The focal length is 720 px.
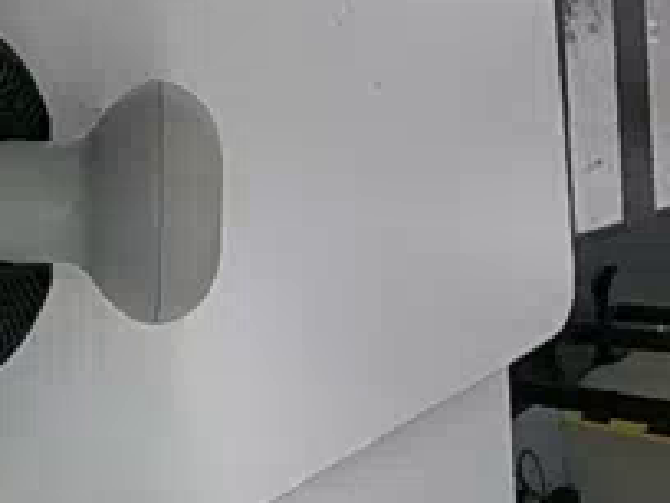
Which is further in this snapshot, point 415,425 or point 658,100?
point 658,100

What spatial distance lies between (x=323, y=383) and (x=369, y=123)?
131mm

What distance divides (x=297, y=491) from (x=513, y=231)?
21.6 cm

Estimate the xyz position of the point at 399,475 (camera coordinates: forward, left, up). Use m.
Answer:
(0.462, -0.039, -0.139)

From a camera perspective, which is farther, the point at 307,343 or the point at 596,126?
the point at 596,126

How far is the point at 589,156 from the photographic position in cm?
242.3

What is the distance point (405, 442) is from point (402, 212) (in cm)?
16.1

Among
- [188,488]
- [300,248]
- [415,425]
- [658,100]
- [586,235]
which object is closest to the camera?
[188,488]

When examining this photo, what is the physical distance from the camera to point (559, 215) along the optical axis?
1.734 ft

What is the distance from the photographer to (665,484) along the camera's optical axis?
84.55 inches

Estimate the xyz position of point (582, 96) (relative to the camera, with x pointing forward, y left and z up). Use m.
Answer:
(2.384, -0.809, 0.511)

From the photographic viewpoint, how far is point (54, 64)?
0.236 metres

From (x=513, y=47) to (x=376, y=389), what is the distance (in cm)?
24.6

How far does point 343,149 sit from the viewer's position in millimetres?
350

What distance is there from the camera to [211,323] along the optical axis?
292mm

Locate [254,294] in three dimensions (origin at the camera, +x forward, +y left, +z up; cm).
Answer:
(31.0, 3.5, -1.8)

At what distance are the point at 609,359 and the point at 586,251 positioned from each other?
37.2 cm

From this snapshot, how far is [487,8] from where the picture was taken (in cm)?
44.7

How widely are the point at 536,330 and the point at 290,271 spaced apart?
0.244 meters

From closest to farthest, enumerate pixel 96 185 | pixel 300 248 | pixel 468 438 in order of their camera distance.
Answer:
pixel 96 185, pixel 300 248, pixel 468 438

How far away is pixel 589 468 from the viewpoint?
7.490 feet

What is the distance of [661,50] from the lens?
2924 mm
